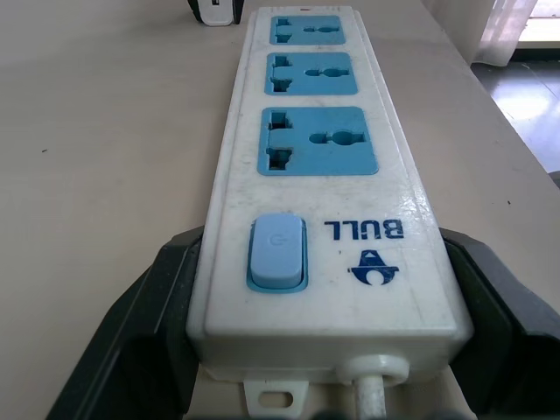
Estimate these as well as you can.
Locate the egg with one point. I don't see the egg anywhere in the frame.
what's the real distance the spot at (x=436, y=363) to the spot at (x=339, y=315) 2.6 cm
Please tell me the depth of the power strip at (x=318, y=188) as seen from the camera. 8.9 cm
